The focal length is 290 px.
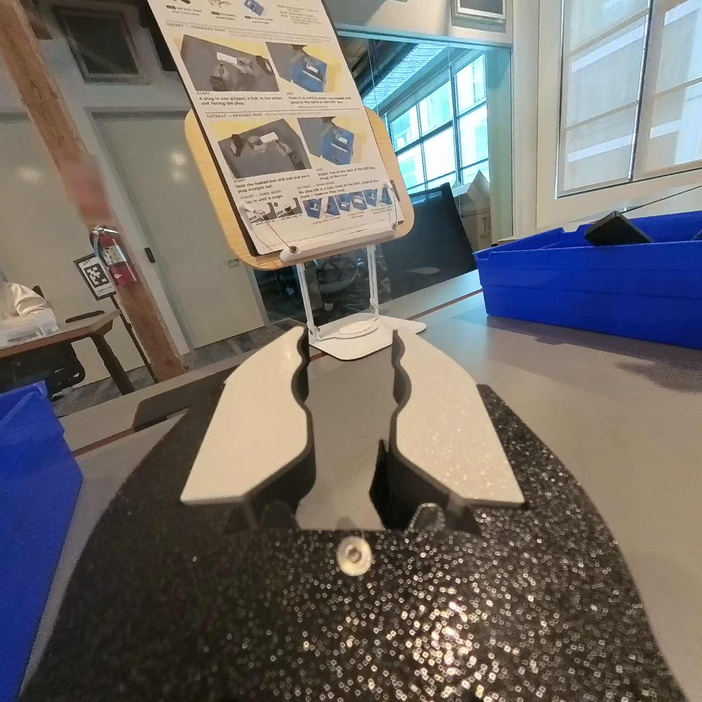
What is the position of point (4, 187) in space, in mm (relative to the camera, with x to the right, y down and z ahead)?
(-2990, -1414, 2539)

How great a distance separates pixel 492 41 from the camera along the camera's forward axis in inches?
121.87

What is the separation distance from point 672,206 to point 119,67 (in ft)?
13.695

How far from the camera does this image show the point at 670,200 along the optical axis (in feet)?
3.078

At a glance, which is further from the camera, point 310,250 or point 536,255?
point 310,250

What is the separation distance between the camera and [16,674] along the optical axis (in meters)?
0.141

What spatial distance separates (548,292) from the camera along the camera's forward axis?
0.382 meters

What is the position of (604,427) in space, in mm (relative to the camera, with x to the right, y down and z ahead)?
(187, 57, 216)

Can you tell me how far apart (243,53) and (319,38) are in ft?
0.484

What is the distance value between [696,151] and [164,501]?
4469 millimetres

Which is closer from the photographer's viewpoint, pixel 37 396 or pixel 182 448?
pixel 182 448

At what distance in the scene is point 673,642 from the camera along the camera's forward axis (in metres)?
0.113

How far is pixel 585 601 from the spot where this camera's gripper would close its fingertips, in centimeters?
11.5

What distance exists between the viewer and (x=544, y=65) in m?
3.277

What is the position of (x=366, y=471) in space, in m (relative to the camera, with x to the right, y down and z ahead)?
(0.012, 0.093, 0.227)

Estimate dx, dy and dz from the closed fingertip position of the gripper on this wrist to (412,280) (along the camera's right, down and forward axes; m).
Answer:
(0.229, -0.251, 0.949)

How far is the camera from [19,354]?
4.048 feet

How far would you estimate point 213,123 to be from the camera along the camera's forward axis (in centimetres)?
40.0

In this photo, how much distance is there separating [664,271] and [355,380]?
1.061ft

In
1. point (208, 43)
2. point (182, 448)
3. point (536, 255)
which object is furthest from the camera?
point (208, 43)

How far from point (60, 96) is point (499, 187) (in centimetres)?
428.6

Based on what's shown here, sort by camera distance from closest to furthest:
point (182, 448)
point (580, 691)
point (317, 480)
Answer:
point (580, 691) → point (182, 448) → point (317, 480)

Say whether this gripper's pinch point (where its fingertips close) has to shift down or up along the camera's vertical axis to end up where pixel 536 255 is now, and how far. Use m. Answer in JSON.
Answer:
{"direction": "up", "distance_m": 0.111}

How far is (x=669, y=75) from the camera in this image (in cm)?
263.8

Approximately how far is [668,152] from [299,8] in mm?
4086

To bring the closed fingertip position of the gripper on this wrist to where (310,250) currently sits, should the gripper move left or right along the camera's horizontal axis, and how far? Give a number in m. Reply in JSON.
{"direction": "left", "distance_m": 0.061}

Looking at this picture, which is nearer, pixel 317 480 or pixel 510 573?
pixel 510 573
